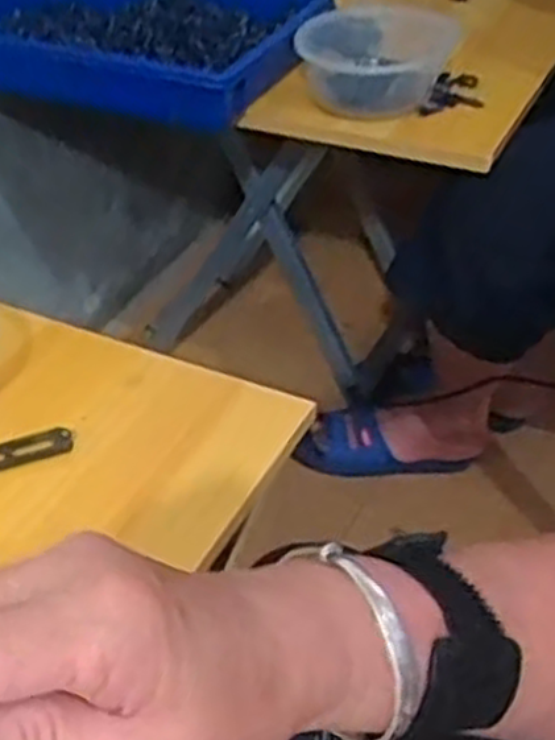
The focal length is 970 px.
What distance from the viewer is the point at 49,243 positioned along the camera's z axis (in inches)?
48.54

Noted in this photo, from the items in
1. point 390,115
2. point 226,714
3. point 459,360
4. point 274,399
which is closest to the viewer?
point 226,714

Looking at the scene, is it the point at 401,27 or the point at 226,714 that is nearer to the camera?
the point at 226,714

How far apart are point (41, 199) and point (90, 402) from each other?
0.647 metres

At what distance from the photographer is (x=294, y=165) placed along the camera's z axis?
106.1cm

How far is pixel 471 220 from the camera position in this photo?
0.918m

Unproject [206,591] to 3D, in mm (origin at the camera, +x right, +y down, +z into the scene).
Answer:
(-19, 58, 250)

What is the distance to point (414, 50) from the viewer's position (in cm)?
94.2

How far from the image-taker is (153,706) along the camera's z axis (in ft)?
0.732

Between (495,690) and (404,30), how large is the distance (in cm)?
73.4

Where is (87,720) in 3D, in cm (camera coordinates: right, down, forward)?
(-4.7, 8.7, 22.9)

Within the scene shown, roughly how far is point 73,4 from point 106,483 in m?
0.582

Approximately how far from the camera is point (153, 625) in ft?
0.728

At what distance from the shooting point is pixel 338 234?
4.849ft

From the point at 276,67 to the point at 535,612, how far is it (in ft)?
2.114

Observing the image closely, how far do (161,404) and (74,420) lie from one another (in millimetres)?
55

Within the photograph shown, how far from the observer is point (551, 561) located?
13.01 inches

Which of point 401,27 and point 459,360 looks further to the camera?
point 459,360

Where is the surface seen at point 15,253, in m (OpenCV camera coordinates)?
(-0.320, -0.140, 1.173)

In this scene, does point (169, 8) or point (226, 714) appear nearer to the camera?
point (226, 714)

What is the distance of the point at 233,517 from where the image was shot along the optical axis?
0.555 metres

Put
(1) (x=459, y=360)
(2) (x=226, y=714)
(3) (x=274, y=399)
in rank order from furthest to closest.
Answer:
1. (1) (x=459, y=360)
2. (3) (x=274, y=399)
3. (2) (x=226, y=714)

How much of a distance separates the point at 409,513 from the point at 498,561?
86.0 cm
